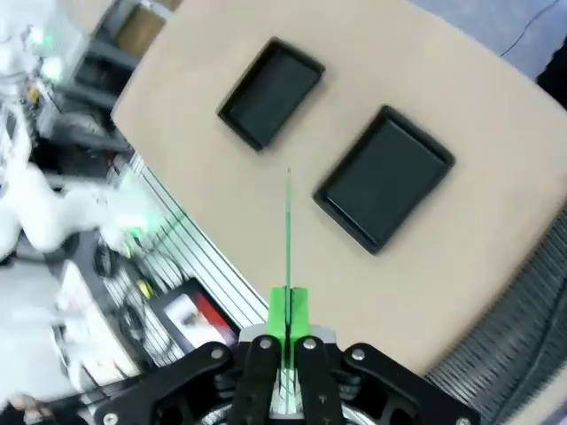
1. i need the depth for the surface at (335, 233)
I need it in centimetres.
approximately 51.2 centimetres
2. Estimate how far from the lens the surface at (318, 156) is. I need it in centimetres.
approximately 52.5 centimetres
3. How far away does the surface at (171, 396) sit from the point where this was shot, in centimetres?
approximately 8.1 centimetres
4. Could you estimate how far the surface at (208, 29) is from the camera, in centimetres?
approximately 63.5 centimetres
